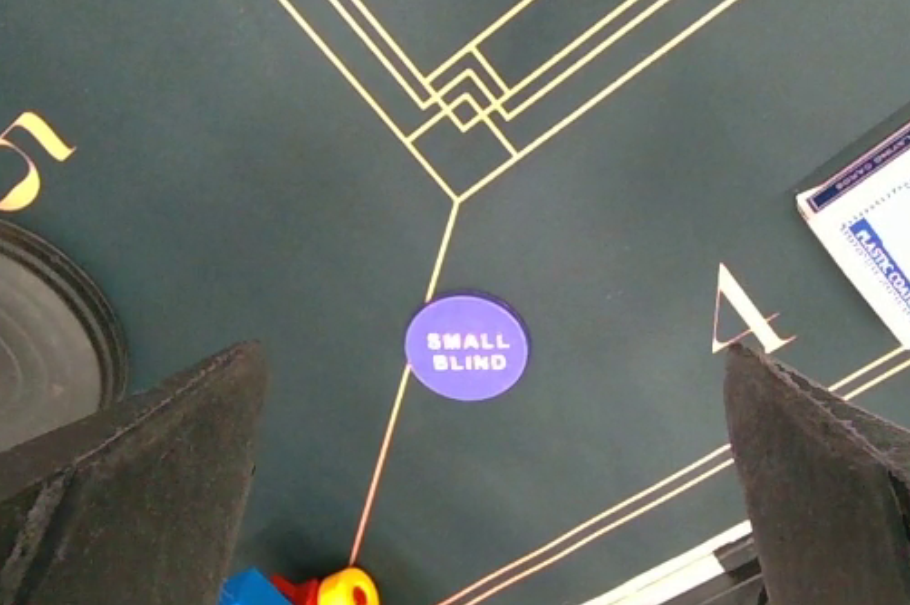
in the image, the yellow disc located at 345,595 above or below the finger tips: below
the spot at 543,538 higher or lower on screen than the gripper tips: lower
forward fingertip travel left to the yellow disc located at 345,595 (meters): 0.027
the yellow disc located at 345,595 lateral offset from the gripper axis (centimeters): left: 7.5
